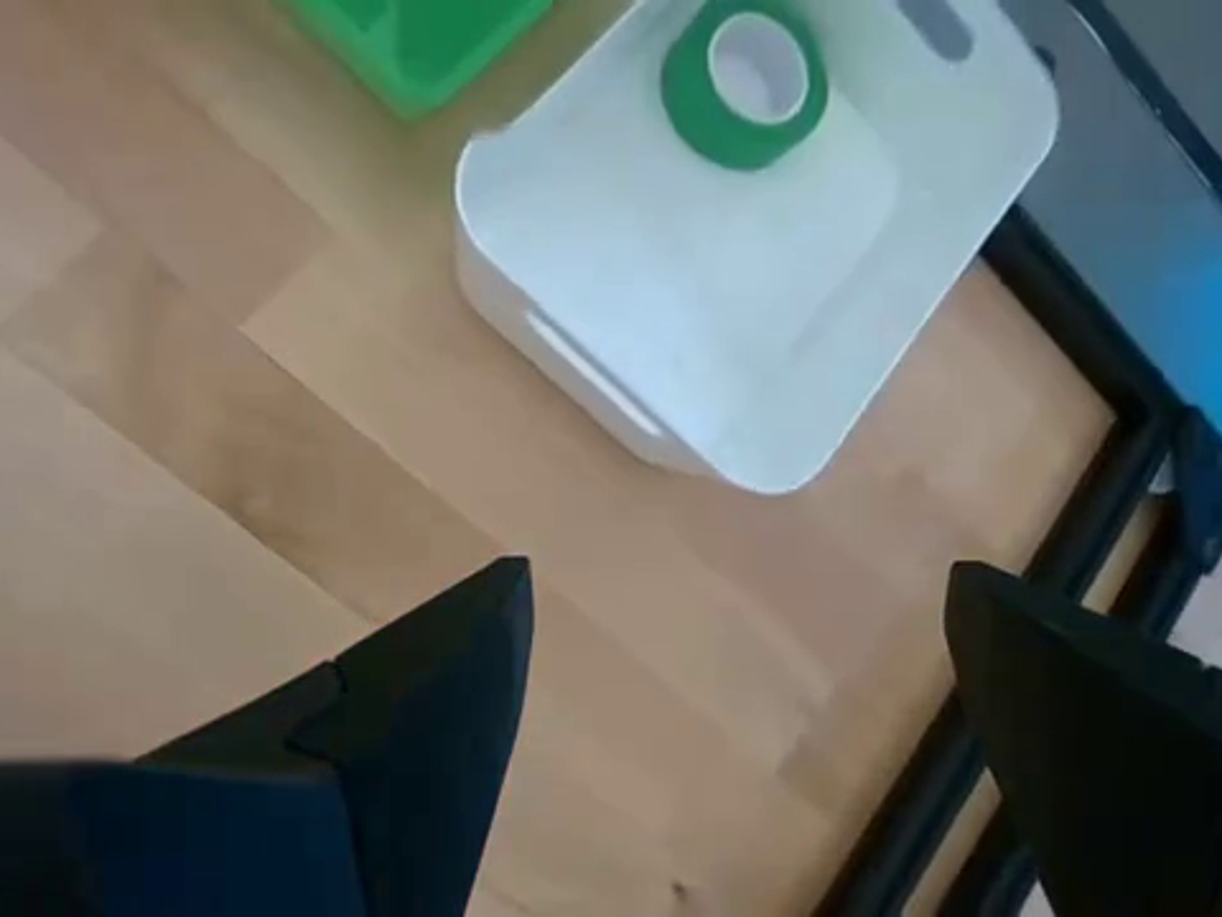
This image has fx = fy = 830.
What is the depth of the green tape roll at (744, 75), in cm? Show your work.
Real size ≈ 6.4 cm
Edge pixels: (663, 85), (826, 85)
Apparent size = 826 - 663 = 163 px
Depth = focal length · real size / apparent size = 830 · 6.4 / 163 = 32.6 cm
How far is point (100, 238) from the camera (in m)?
0.257
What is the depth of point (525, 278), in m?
0.303
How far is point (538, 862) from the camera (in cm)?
29.8
